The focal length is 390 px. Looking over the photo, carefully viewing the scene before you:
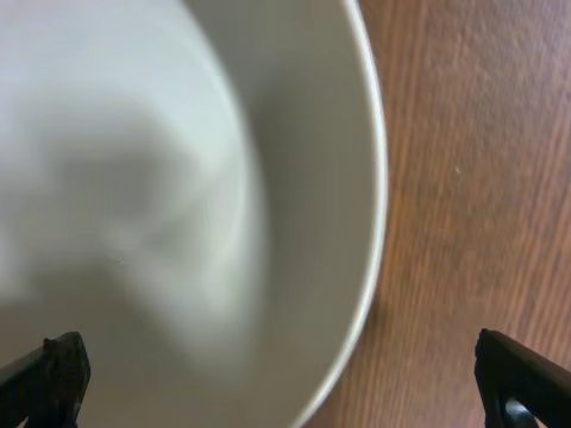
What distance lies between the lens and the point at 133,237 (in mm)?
147

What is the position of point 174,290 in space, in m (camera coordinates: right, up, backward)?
(-0.043, -0.030, -0.149)

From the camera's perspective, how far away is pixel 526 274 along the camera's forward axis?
0.12 metres

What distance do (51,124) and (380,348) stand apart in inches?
5.75

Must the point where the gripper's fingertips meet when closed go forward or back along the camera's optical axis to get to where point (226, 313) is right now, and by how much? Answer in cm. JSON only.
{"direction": "forward", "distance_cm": 4.9}

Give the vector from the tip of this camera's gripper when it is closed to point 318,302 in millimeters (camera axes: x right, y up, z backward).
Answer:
(12, 11, -10)

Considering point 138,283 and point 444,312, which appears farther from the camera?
point 138,283

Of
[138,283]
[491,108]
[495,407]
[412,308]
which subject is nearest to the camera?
[495,407]

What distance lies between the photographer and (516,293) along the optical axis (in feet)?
0.40

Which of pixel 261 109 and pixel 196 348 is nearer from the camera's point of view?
pixel 261 109

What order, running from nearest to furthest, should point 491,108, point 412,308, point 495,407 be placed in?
point 495,407
point 491,108
point 412,308

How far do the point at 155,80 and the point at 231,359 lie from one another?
0.10 m

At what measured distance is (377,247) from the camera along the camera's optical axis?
7.8 centimetres

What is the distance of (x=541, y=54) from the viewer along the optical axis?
10.5cm

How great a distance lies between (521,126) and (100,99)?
0.444 feet

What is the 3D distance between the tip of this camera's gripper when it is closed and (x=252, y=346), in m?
0.04

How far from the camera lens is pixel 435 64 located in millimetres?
110

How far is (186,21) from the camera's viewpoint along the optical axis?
0.12m

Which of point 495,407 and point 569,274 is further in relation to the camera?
point 569,274

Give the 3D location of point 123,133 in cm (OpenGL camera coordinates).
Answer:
(-5.8, 2.9, -13.6)

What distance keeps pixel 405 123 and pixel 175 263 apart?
0.312 ft

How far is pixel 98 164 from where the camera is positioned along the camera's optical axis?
0.464 feet

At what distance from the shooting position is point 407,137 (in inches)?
4.62

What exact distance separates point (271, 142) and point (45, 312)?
124mm

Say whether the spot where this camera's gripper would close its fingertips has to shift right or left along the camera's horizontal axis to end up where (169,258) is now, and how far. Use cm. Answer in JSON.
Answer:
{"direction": "left", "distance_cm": 4.1}

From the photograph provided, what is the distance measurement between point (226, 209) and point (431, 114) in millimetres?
73

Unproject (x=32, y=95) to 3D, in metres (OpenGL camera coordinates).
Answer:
(-0.094, 0.044, -0.139)
